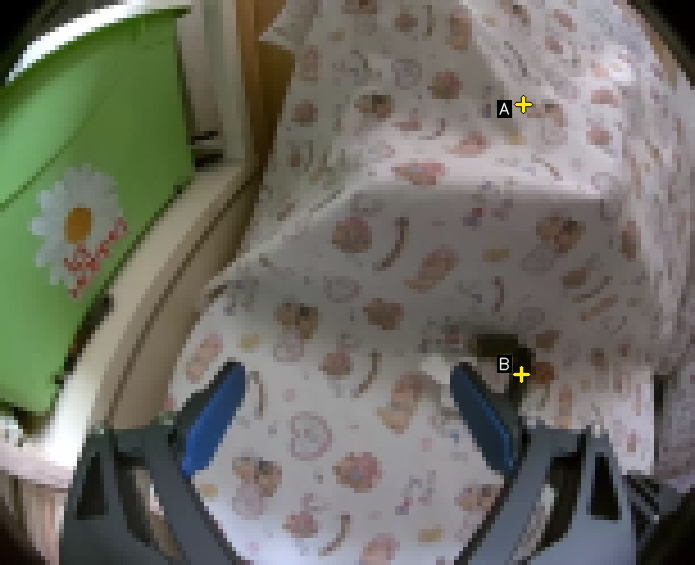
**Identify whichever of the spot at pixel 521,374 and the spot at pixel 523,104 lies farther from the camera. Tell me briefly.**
The spot at pixel 521,374 lies farther out.

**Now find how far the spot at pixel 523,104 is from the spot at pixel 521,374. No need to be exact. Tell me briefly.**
It comes to 23 cm.

